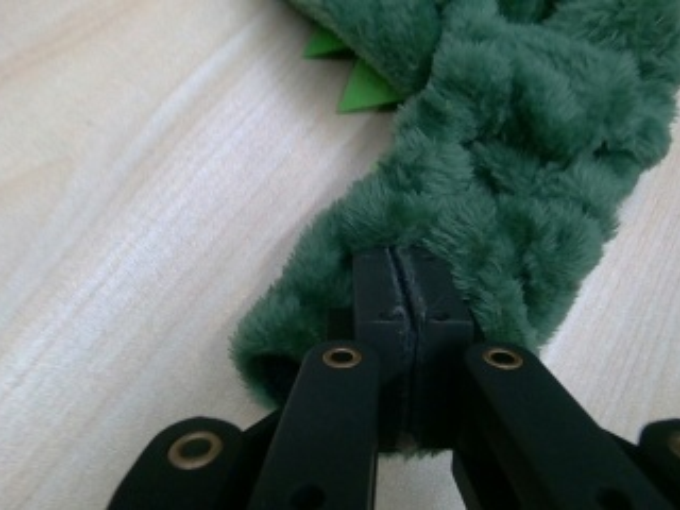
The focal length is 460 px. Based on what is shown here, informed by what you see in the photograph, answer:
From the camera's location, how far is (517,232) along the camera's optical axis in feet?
0.298

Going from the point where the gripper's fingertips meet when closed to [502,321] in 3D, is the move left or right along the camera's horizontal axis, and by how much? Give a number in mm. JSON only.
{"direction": "right", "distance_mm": 19}

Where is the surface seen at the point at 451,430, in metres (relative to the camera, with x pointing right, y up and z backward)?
(0.019, -0.030, -0.079)

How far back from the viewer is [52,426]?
105 millimetres

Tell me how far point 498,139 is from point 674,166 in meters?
0.081

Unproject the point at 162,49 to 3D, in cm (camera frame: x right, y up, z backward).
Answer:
(-4.9, 5.7, -12.9)

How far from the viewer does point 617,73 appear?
0.091 metres

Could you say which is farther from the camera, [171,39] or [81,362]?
[171,39]

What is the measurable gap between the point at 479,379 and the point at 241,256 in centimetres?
7.1

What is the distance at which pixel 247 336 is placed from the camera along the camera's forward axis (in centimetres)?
9.0

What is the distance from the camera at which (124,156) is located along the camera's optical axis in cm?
12.1

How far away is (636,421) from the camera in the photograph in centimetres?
11.7

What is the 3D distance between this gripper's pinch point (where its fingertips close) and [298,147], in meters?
0.046

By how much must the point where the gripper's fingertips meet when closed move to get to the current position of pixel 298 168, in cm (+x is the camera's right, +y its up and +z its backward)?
(-2.4, 3.1, -1.2)

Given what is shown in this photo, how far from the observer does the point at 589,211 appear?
90mm

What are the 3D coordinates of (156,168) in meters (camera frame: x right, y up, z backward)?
(-0.048, 0.022, -0.121)

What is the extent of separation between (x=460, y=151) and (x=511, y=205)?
0.015 m

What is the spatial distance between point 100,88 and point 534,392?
127 mm

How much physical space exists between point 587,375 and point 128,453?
11.4 cm

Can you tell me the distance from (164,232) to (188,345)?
2.9 centimetres

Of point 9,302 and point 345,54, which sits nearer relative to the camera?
point 9,302

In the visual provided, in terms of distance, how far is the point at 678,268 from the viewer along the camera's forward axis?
12.8 cm

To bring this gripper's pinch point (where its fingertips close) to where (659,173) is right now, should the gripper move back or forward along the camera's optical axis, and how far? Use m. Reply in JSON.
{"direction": "forward", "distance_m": 0.022}

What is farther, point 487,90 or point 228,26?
point 228,26

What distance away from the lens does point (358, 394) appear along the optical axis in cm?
6.3
